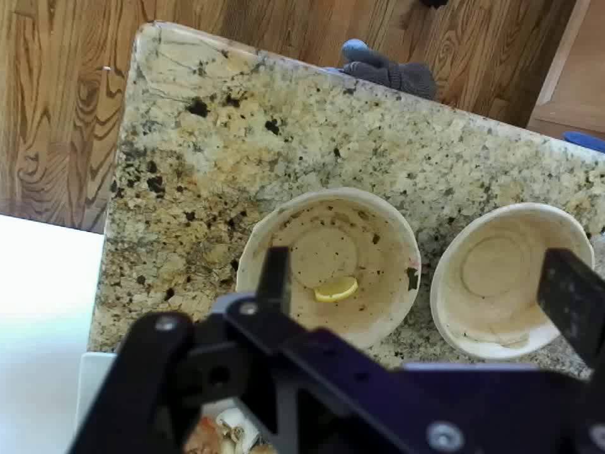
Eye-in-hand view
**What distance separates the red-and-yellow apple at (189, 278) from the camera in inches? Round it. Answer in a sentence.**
I don't see any red-and-yellow apple in this image.

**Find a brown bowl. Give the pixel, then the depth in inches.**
(325, 251), 22 in

